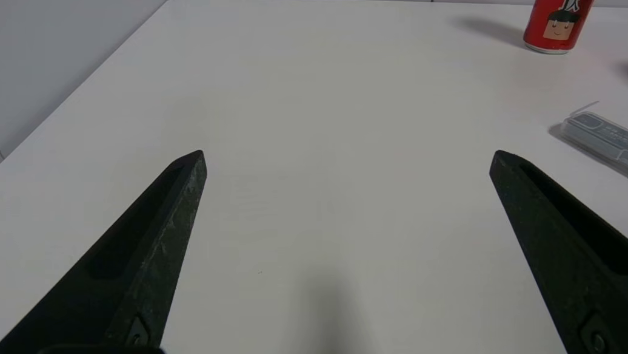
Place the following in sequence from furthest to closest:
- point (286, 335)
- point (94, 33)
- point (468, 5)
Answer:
1. point (468, 5)
2. point (94, 33)
3. point (286, 335)

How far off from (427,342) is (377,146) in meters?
0.156

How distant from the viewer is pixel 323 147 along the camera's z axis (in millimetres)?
305

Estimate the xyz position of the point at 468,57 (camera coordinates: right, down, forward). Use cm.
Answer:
(17.1, -13.2, 42.9)

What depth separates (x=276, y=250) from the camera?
0.753 feet

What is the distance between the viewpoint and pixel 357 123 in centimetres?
33.0

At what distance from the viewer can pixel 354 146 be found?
305mm

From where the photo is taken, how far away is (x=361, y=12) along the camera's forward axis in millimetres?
538

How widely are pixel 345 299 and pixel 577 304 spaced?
13.5 centimetres

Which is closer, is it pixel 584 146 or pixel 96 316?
pixel 96 316

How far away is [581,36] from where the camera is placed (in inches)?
19.08

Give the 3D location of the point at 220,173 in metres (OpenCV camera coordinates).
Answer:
(-0.067, -0.003, 0.279)

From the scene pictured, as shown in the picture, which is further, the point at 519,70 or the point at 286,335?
the point at 519,70

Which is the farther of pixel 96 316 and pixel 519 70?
pixel 519 70

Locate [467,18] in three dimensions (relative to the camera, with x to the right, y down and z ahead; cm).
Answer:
(21.1, -21.8, 52.9)

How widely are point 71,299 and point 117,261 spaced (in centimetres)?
1.2

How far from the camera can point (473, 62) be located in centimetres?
42.1

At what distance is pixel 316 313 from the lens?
7.90 inches

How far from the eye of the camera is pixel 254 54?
1.408 ft

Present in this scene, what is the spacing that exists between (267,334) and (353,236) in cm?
7.7

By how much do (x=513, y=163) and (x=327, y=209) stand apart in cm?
15.2

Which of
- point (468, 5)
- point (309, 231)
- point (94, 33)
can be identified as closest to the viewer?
point (309, 231)

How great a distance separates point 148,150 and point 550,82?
0.385 m
